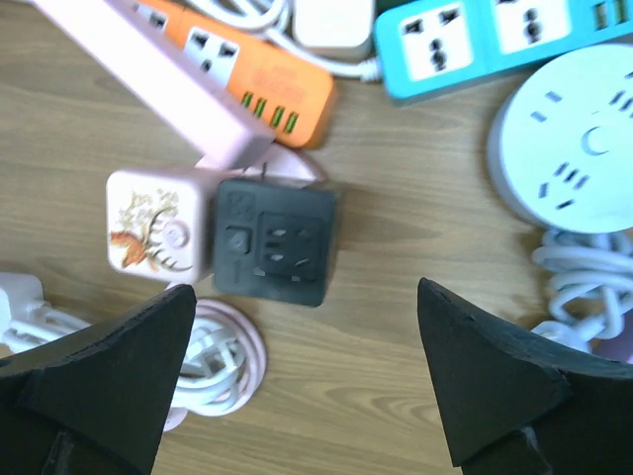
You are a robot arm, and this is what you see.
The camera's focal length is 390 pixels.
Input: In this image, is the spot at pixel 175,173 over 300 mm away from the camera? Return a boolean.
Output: false
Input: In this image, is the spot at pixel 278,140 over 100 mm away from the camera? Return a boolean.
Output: true
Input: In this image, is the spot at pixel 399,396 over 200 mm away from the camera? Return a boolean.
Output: true
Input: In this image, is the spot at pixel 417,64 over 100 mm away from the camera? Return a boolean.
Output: true
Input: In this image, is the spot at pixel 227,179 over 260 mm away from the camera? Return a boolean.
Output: false
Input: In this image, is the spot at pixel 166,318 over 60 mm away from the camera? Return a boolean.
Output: true
